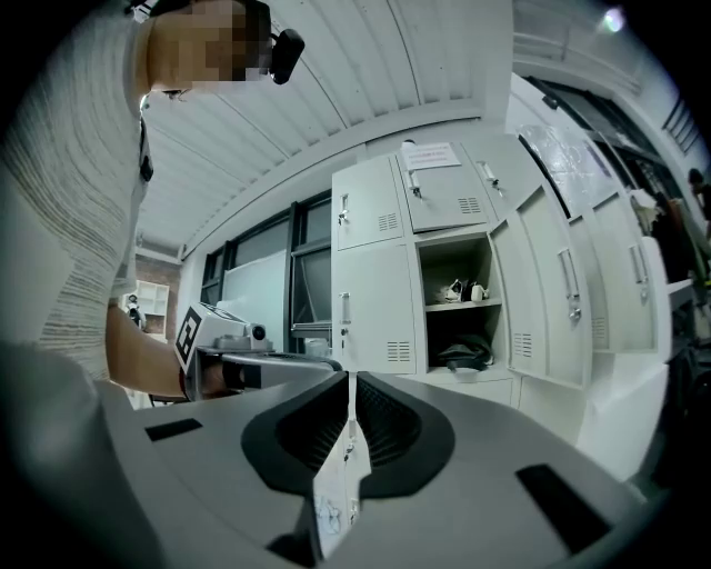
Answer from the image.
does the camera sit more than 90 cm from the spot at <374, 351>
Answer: Nope.
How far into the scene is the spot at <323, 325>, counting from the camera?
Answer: 148.4 cm.
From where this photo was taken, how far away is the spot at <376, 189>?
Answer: 64.4 cm.
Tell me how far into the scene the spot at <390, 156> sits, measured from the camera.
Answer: 64.9 cm.
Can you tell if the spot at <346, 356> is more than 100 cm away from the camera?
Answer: Nope.
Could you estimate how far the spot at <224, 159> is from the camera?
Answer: 132.5 cm.
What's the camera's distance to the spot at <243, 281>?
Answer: 209.1 cm.
